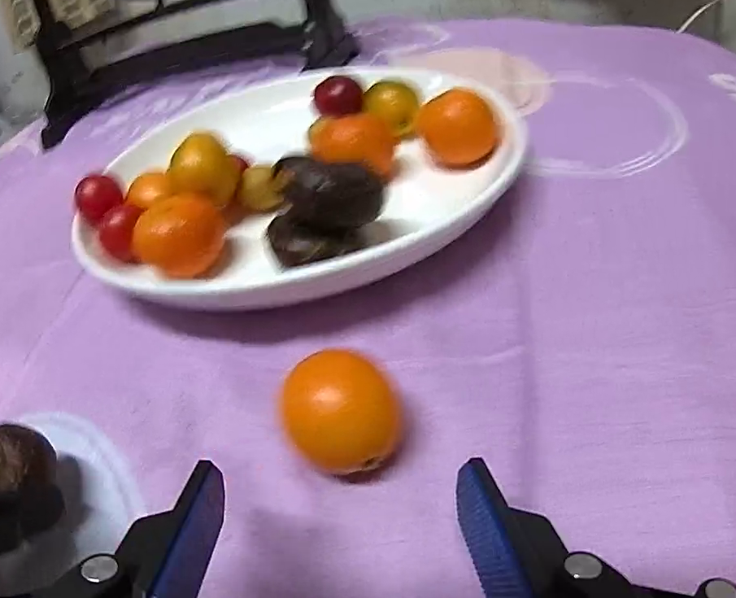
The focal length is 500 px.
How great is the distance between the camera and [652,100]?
303 mm

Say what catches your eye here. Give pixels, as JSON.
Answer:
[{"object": "dark picture stand", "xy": [187, 32]}]

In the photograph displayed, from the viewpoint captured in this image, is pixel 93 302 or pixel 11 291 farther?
pixel 11 291

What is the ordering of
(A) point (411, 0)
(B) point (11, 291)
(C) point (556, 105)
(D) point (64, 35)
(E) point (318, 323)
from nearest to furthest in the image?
1. (E) point (318, 323)
2. (B) point (11, 291)
3. (C) point (556, 105)
4. (D) point (64, 35)
5. (A) point (411, 0)

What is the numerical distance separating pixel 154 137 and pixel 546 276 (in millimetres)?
281

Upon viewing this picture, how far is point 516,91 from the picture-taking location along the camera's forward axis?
0.335 metres

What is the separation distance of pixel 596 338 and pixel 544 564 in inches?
4.68

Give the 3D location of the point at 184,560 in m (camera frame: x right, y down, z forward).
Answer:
(-0.035, 0.049, 0.081)

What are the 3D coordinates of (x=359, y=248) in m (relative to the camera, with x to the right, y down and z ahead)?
(-0.004, -0.021, 0.210)

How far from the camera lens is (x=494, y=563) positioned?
87mm

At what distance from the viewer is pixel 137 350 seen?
0.211m

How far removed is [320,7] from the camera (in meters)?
0.408

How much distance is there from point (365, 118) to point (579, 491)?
0.208 meters

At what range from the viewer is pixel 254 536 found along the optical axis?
14.1 centimetres

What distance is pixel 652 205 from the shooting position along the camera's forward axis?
225 millimetres

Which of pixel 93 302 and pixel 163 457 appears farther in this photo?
pixel 93 302

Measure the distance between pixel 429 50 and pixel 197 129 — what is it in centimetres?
22.9

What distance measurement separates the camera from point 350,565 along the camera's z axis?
0.132 metres
